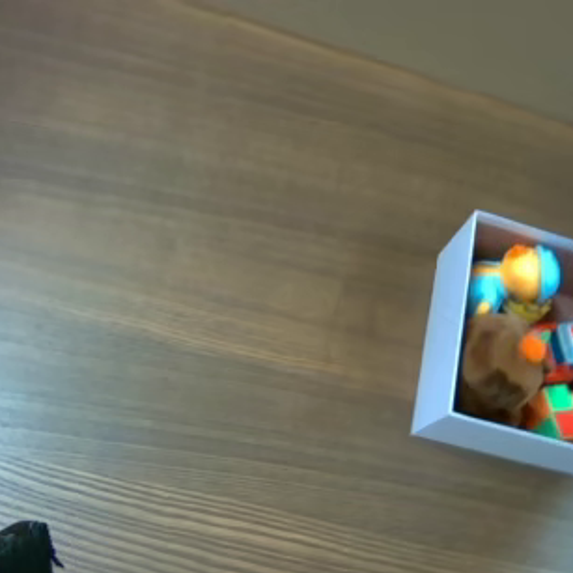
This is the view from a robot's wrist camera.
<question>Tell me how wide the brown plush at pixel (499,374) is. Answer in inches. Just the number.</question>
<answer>2.5</answer>
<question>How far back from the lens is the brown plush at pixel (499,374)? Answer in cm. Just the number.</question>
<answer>47.4</answer>
